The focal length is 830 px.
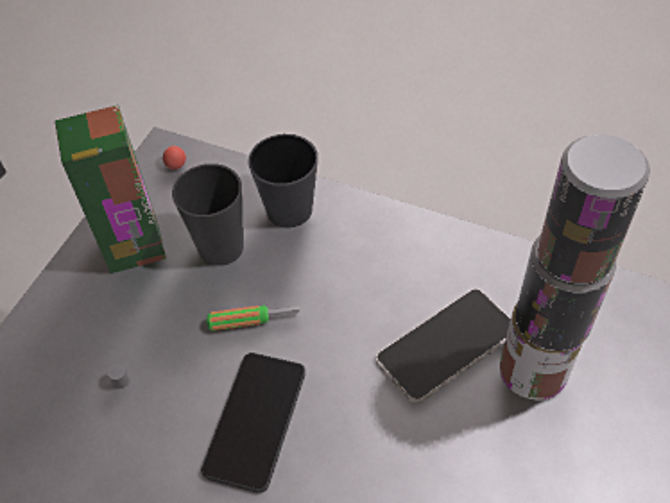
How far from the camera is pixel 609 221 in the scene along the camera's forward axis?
65.1 centimetres

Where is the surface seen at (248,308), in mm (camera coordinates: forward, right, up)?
(959, -102, -67)

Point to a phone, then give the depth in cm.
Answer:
(253,423), 88.5 cm

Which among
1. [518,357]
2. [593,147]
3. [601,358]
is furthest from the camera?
[601,358]

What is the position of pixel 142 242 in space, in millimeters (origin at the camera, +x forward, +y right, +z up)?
(995, -234, 11)

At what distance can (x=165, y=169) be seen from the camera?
3.694 feet

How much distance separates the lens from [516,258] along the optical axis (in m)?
1.014

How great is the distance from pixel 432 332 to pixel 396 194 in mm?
1348

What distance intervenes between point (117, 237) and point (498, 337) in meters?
0.460

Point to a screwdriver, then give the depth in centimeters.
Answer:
(244, 317), 95.4 centimeters

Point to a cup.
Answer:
(285, 167)

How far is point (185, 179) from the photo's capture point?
38.27 inches

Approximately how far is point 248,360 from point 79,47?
2.081 metres

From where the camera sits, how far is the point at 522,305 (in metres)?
0.796

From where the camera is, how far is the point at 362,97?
2504 mm

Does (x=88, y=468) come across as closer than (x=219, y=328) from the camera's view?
Yes

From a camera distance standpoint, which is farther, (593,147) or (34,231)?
(34,231)

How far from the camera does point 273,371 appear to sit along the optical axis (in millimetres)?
922

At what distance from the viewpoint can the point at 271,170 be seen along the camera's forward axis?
1.051 metres

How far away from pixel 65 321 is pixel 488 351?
50.0 cm
